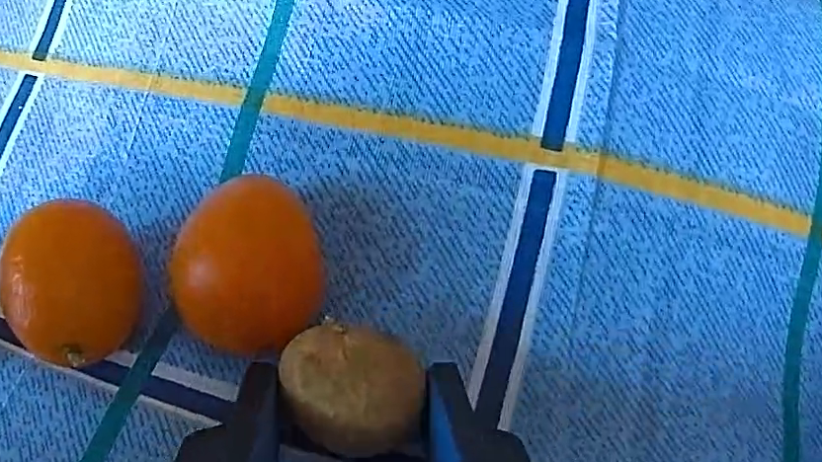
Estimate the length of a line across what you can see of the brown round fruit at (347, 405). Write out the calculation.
True span: about 2.5 cm
Edge pixels: (340, 454), (359, 325)
Apparent span = sqrt((359 - 340)^2 + (454 - 325)^2) = 130 px
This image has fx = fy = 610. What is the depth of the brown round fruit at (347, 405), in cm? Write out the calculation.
Depth = focal length * true span / apparent span = 610 * 2.5 / 130 = 11.7 cm
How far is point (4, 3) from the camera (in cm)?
17.8
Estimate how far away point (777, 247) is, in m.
0.13
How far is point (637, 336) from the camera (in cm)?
13.0
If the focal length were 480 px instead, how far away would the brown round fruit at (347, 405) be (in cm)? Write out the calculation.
Depth = focal length * true span / apparent span = 480 * 2.5 / 130 = 9.2 cm
